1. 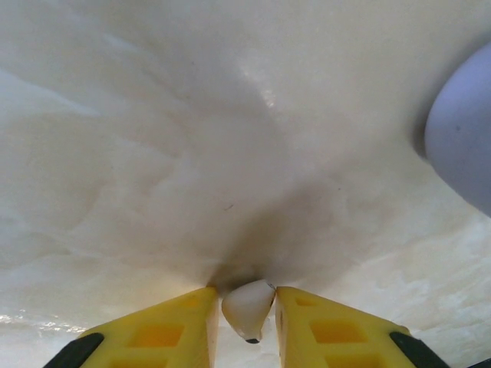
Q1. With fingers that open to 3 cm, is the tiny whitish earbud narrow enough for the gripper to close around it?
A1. Yes.

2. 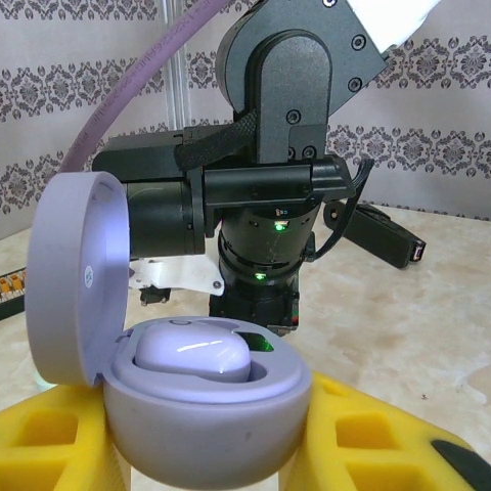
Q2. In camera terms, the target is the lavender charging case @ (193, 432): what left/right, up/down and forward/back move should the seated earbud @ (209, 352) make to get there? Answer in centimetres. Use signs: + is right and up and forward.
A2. -0.3, -0.9, -1.0

